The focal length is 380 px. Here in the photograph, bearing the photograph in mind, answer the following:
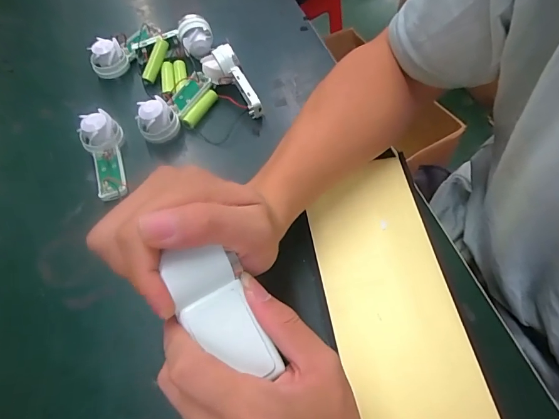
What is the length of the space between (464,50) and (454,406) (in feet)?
0.841

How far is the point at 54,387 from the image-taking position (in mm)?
286

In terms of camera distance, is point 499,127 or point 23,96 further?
point 23,96

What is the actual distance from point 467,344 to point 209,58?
36.8 centimetres

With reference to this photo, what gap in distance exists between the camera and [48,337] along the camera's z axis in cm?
30.2

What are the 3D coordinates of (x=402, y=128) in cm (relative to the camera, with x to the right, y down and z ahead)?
(11.5, -7.6, 35.9)

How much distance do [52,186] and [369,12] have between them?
1594 mm

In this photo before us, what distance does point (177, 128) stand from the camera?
39.1cm

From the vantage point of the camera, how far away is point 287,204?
0.273 m

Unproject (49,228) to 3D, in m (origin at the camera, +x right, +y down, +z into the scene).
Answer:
(-0.210, 0.017, 0.351)

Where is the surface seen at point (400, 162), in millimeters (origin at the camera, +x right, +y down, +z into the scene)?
(119, -47, 378)

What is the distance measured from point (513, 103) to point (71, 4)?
1.870ft

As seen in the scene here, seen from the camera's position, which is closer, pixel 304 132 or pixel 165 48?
pixel 304 132

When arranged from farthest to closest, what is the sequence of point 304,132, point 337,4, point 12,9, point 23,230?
1. point 337,4
2. point 12,9
3. point 23,230
4. point 304,132

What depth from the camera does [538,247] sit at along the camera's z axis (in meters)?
0.304

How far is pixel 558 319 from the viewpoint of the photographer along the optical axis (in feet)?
1.017

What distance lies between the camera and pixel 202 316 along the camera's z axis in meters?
0.207

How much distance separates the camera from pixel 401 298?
1.036ft

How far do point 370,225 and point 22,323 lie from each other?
11.80 inches

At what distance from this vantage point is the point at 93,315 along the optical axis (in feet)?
1.003

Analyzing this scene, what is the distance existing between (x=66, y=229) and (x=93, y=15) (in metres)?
0.337

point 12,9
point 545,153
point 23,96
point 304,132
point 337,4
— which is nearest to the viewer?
point 545,153

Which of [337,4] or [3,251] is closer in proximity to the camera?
[3,251]
